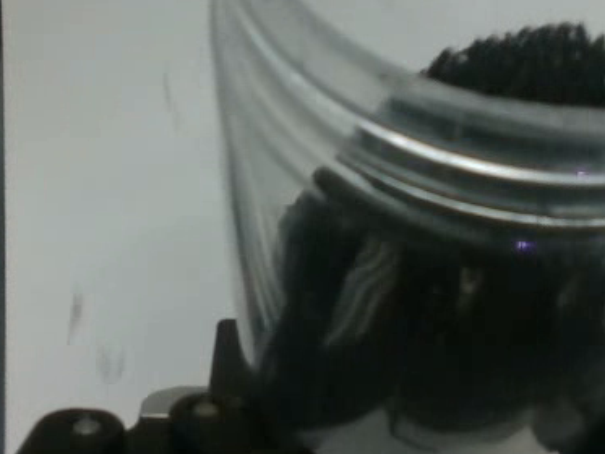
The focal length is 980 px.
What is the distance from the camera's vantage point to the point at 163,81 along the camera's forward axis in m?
0.520

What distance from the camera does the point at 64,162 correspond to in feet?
1.705

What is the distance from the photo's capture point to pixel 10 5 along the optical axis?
58.4 cm

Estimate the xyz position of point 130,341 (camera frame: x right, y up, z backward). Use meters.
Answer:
(-0.081, -0.054, -0.460)

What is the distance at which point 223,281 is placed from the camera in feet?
1.498

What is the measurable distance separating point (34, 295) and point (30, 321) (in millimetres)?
14

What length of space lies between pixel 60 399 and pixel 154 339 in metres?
0.054

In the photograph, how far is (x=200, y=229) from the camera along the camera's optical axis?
473mm

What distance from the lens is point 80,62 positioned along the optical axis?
546mm

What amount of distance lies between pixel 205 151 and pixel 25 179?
10.8 cm

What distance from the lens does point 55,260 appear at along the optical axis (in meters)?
0.495

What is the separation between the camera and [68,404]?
0.457 m

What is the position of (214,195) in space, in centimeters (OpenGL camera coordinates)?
(-4.3, 1.5, -47.8)

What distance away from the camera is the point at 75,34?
21.89 inches

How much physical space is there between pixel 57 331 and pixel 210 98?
14.1 centimetres

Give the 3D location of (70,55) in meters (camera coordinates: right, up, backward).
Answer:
(-0.132, 0.098, -0.550)
